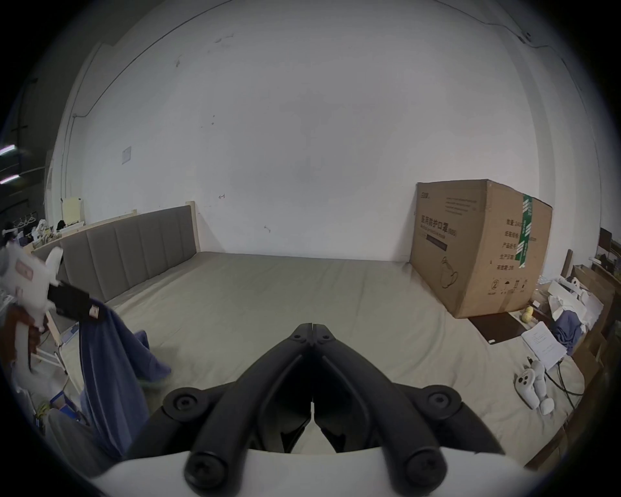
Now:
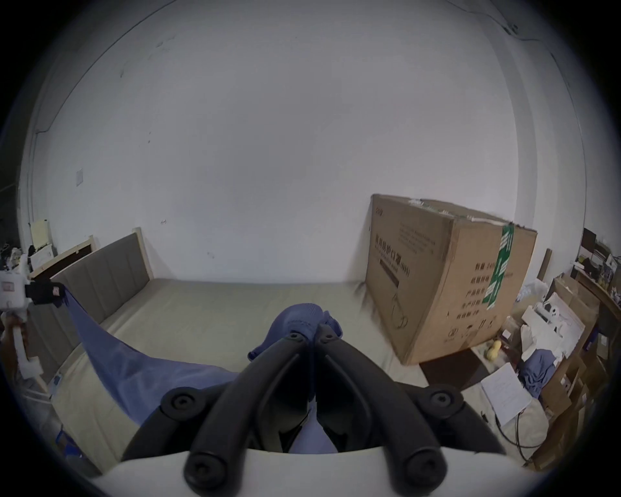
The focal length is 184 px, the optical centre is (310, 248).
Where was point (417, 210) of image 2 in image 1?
[459, 181]
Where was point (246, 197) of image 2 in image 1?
[308, 177]
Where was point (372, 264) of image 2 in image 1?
[418, 242]
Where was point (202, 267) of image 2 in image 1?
[256, 241]
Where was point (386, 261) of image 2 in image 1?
[433, 234]
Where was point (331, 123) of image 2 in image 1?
[383, 121]
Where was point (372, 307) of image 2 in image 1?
[420, 279]
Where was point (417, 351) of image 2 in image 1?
[467, 302]
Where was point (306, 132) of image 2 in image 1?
[362, 126]
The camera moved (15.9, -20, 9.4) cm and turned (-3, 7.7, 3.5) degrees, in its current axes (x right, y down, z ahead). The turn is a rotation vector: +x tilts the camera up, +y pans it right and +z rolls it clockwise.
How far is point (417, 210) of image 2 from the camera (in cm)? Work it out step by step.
In image 1: (459, 181)
Lens distortion: too large to triangulate
Estimated depth ≈ 48.7 cm
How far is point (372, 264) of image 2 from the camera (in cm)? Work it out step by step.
In image 1: (418, 242)
Lens distortion: too large to triangulate
Estimated depth ≈ 92.4 cm
